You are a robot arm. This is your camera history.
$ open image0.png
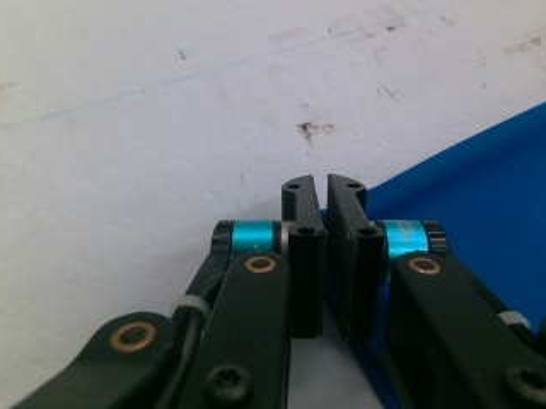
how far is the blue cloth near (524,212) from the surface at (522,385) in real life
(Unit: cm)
8.8 centimeters.
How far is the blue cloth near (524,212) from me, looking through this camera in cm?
11.5 centimeters.
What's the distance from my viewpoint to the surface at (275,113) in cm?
13.6 centimeters.
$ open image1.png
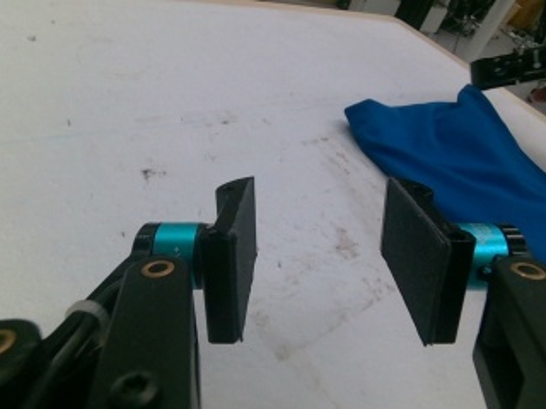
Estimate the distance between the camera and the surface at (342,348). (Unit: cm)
16.2 centimeters.
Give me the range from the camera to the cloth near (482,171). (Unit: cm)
29.4 centimeters.
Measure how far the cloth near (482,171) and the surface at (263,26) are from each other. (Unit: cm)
29.5 centimeters.
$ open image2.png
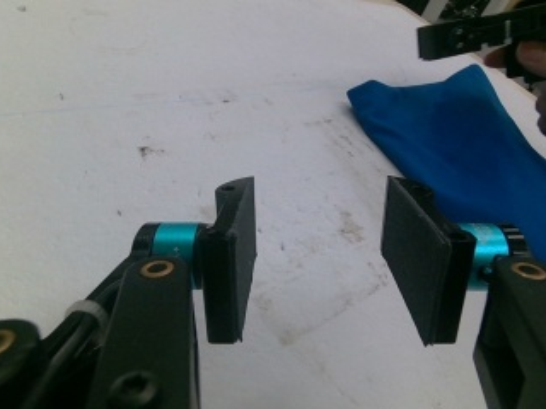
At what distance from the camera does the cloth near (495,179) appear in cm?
27.2 centimeters.
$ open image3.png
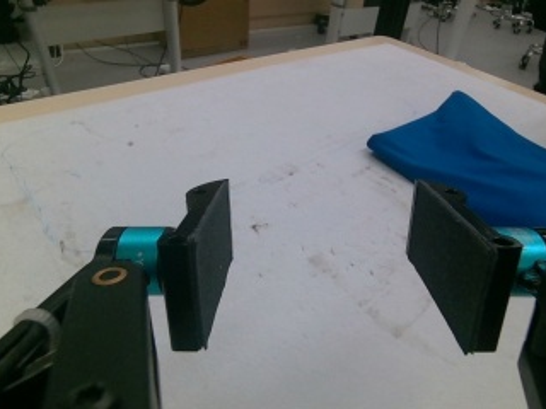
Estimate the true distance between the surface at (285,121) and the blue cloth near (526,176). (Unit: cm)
24.8 centimeters.
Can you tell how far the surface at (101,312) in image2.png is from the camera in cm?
7.0 centimeters.
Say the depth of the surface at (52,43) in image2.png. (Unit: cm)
23.7 centimeters.
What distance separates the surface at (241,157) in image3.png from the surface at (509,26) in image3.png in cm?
430.7 centimeters.
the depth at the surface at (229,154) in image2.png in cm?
21.4 centimeters.
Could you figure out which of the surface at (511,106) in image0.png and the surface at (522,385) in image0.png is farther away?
The surface at (511,106) in image0.png.
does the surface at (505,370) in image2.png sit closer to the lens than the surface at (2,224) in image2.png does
Yep.
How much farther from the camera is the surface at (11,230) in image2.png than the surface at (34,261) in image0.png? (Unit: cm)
4.3 centimeters.
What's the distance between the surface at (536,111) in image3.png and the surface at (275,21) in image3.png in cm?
249.3 centimeters.
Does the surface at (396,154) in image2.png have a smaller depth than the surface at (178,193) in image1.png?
Nope.
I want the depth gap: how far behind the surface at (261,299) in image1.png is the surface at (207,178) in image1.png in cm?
4.8 centimeters.
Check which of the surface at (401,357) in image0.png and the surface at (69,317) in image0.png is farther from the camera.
The surface at (69,317) in image0.png.
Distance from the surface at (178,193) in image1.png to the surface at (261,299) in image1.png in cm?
7.4 centimeters.
